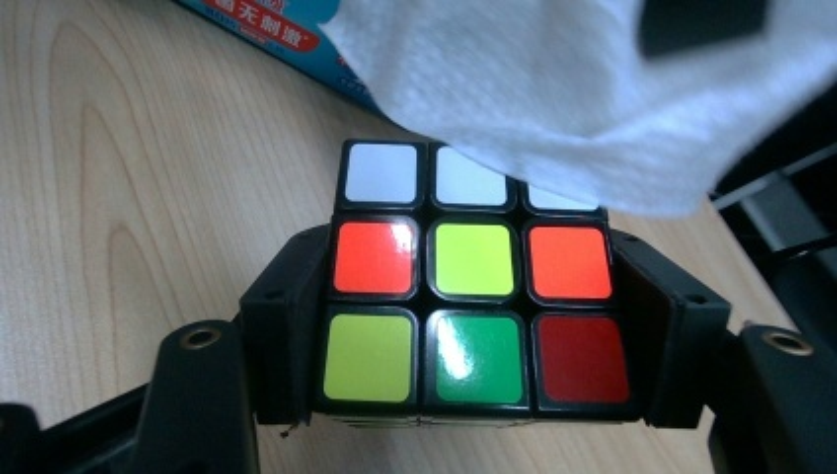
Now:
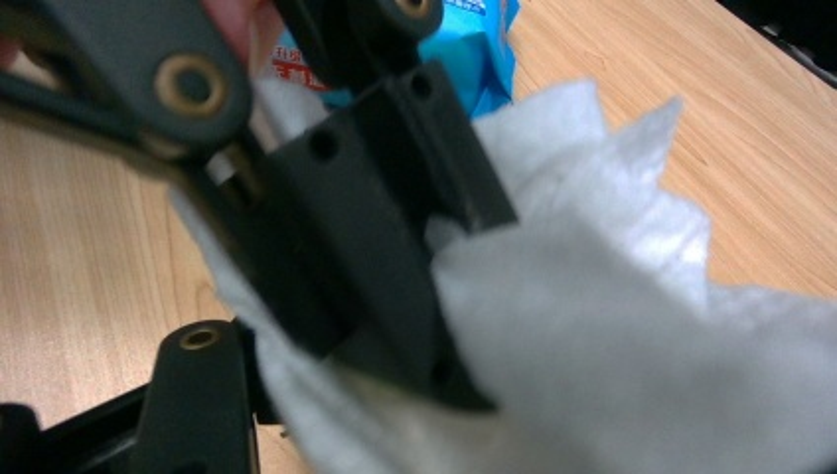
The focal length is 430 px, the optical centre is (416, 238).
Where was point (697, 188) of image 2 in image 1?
hidden
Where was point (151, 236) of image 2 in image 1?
[57, 155]
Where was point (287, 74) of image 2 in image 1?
[260, 20]
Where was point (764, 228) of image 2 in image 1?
hidden
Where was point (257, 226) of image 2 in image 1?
moved
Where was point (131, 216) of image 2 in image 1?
[32, 124]
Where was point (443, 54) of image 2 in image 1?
hidden
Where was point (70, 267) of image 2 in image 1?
out of view
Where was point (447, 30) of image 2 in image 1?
hidden
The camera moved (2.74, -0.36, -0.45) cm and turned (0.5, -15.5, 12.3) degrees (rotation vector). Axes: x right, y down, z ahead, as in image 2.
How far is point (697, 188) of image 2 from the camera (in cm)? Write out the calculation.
Match in image 1: hidden, so can't triangulate
Depth ≈ 24.7 cm
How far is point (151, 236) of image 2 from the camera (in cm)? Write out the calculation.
Match in image 1: (57, 155)
Lens distortion: small
Corrected for the turn = (57, 155) rotated by (-0.5, 15.5, -12.3) degrees = (214, 226)
Disparity in x = 214 - 151 = 63 px
Pixels from centre = 214 - 416 = -202 px
Depth = (focal length · move right - pixels from centre · move ahead) / disparity = (430 · 2.74 - (-202) · (-0.45)) / 63 = (1178.2 - 90.9) / 63 = 1087.3 / 63 = 17.3 cm
